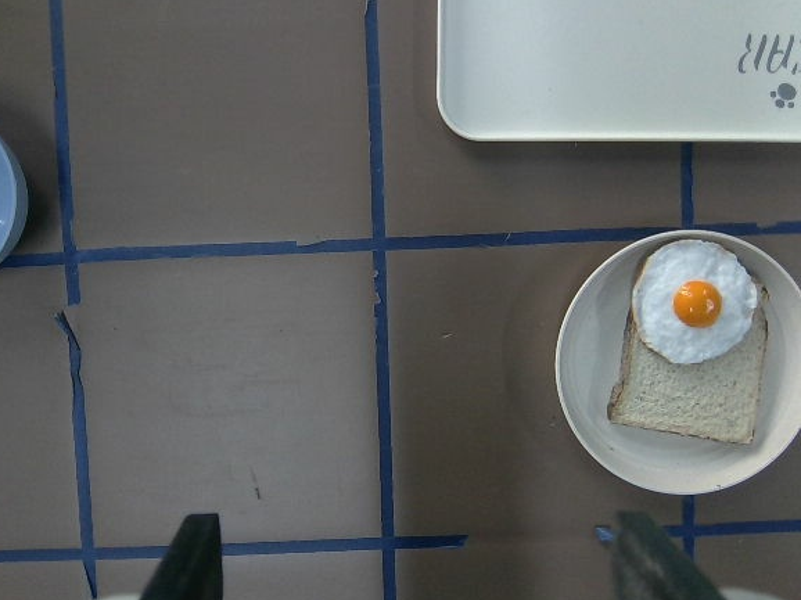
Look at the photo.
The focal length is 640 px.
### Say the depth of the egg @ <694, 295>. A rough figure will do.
18 inches

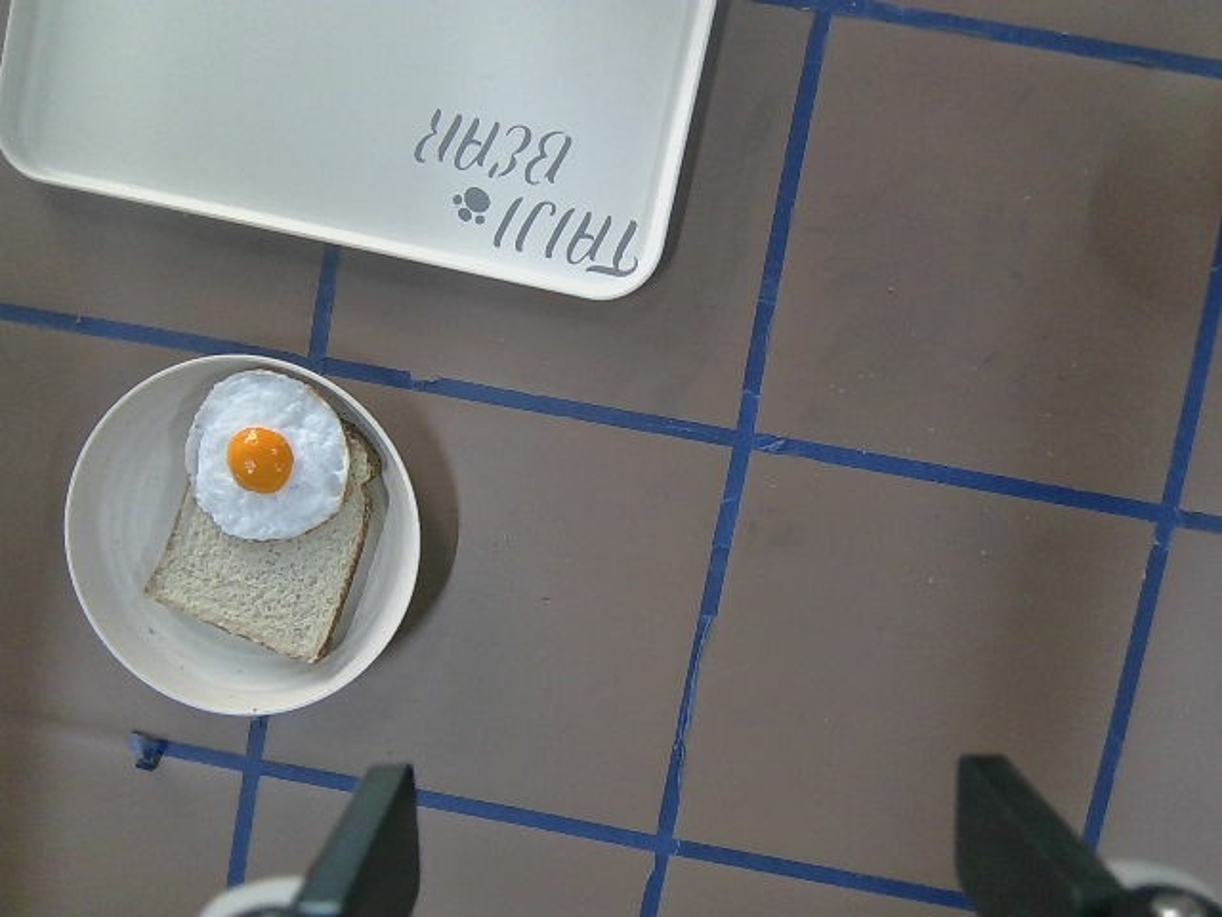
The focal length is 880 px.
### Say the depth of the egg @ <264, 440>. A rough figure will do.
18 inches

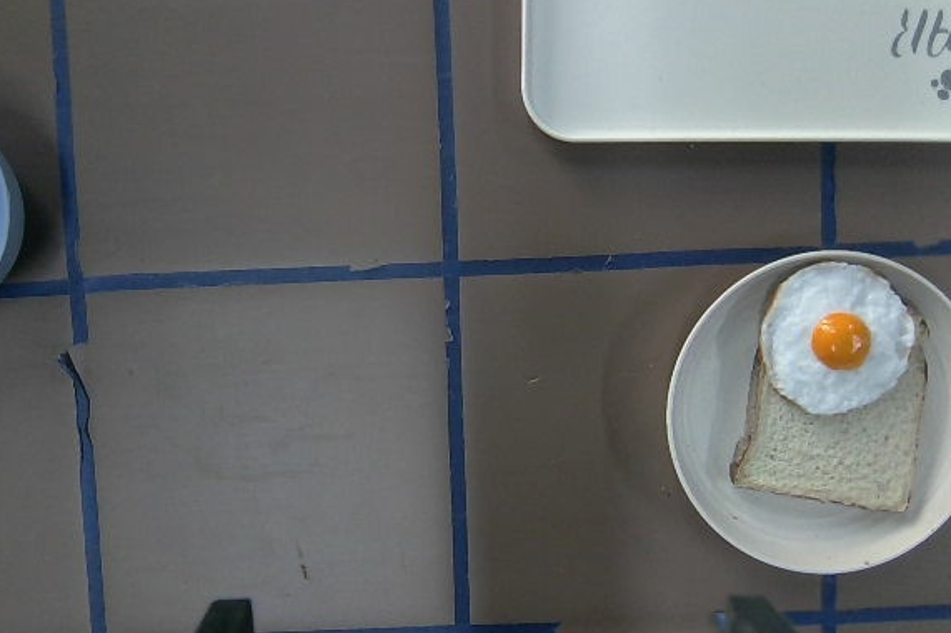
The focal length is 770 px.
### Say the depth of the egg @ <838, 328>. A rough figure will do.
18 inches

